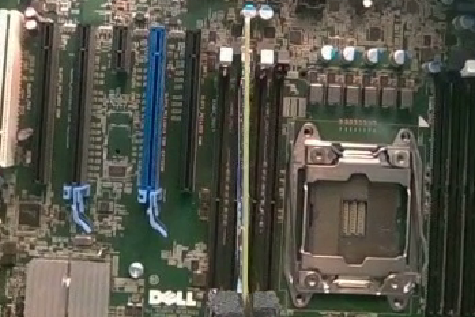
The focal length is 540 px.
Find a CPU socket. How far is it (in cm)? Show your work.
Pixel: (351, 240)
Edge pixels: (350, 294), (358, 143)
Size in the image = sqrt((358 - 350)^2 + (294 - 143)^2) = 151 px
Physical size: about 8.4 cm
Depth = focal length * physical size / size in the image = 540 * 8.4 / 151 = 30.0 cm
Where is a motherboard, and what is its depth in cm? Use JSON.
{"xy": [183, 131], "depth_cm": 29.9}
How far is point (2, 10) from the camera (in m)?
0.289
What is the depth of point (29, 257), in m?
0.299
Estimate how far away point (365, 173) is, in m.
0.298
